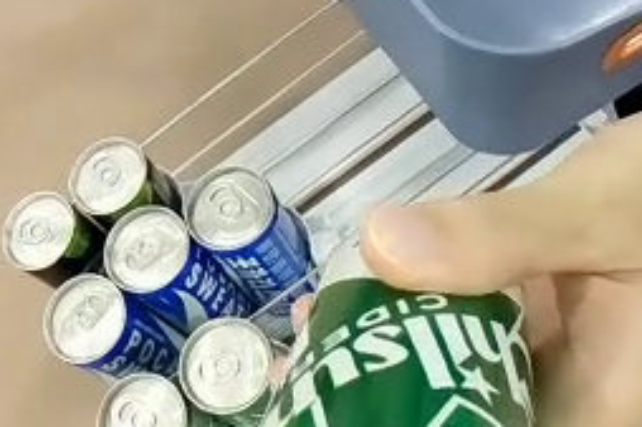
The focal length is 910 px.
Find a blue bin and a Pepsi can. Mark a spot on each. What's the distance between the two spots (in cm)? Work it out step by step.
Blue bin: at (524, 6), depth ≈ 41.9 cm
Pepsi can: at (97, 329), depth ≈ 49.1 cm
Gap in the image plane ≈ 27.5 cm
Depth gap = 49.1 - 41.9 = 7.2 cm
Distance = sqrt(gap in the image plane^2 + depth gap^2) = sqrt(27.5^2 + 7.2^2) = 28.4 cm
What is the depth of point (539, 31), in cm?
41.3
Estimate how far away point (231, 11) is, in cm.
72.3
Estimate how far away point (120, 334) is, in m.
0.487
